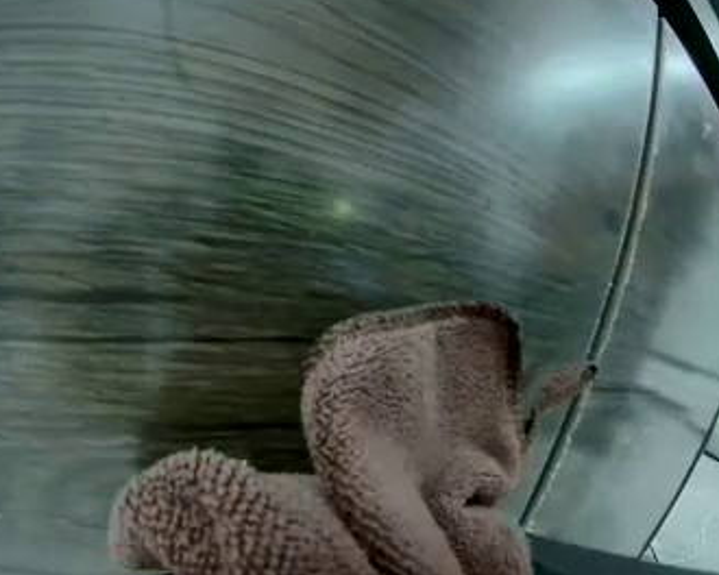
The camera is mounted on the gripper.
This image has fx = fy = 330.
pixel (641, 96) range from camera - 11.0 cm.
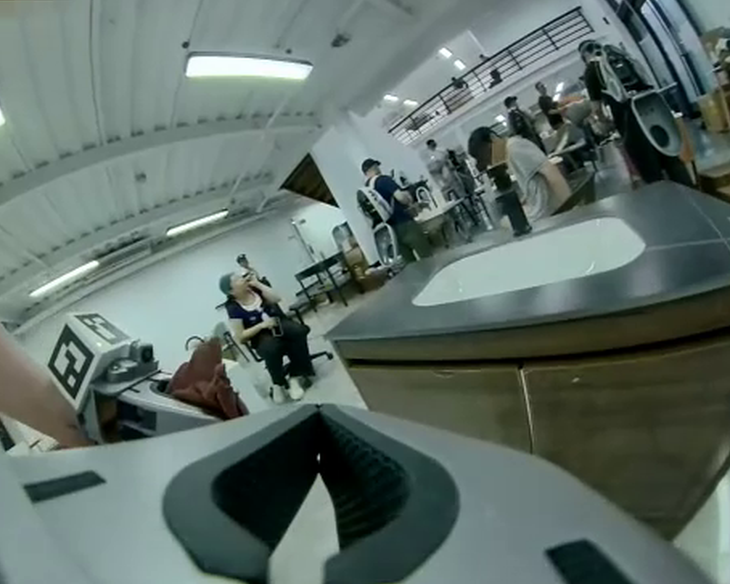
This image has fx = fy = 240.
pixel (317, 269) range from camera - 406.3 cm.
